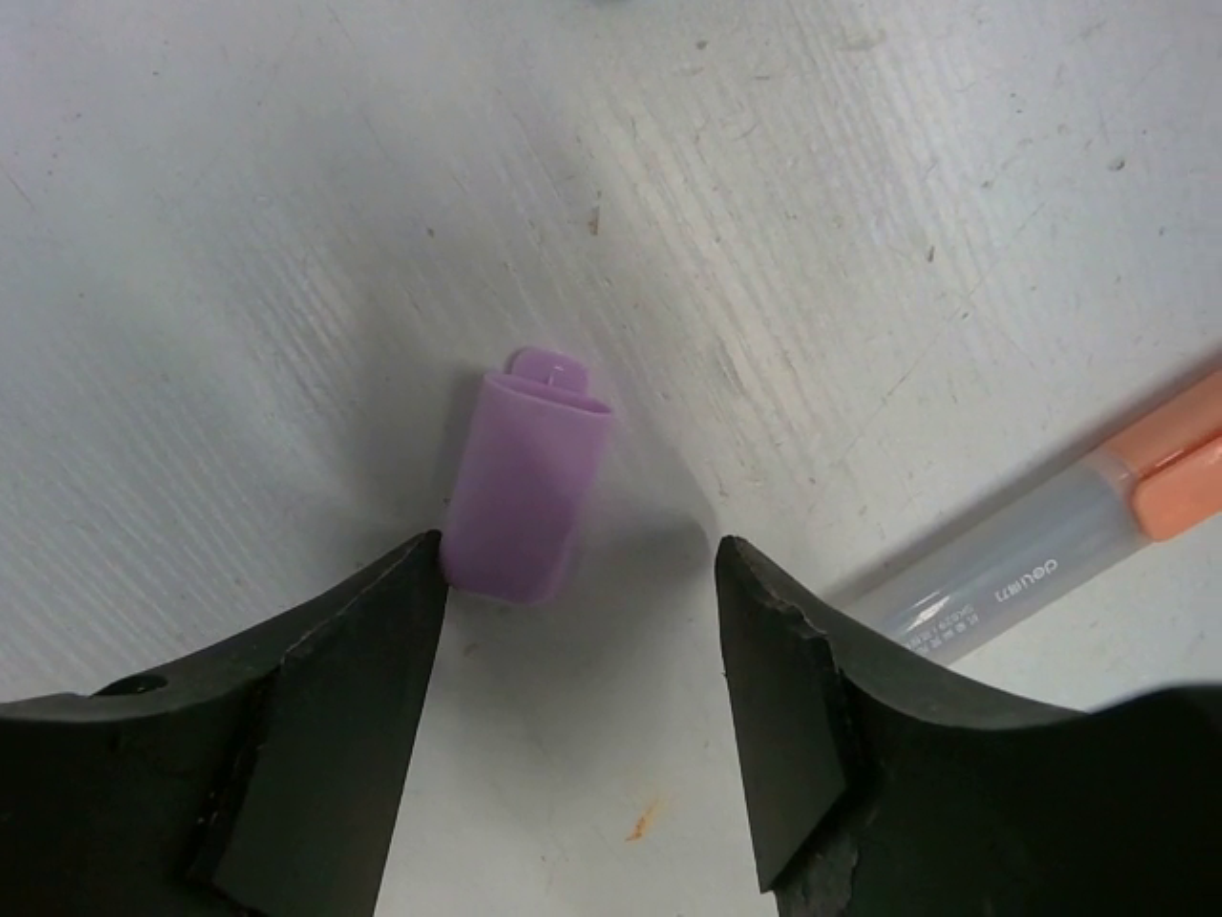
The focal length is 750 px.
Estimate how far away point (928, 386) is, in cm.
14.9
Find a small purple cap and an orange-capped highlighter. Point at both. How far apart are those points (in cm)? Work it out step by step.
Small purple cap: at (537, 440), depth ≈ 13.7 cm
Orange-capped highlighter: at (1148, 486), depth ≈ 14.4 cm
Gap in the image plane ≈ 11.8 cm
Depth gap = 14.4 − 13.7 = 0.7 cm
Total distance = √(gap in the image plane² + depth gap²) = √(11.8² + 0.7²) = 11.8 cm
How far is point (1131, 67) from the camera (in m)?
0.13
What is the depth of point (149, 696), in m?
0.07
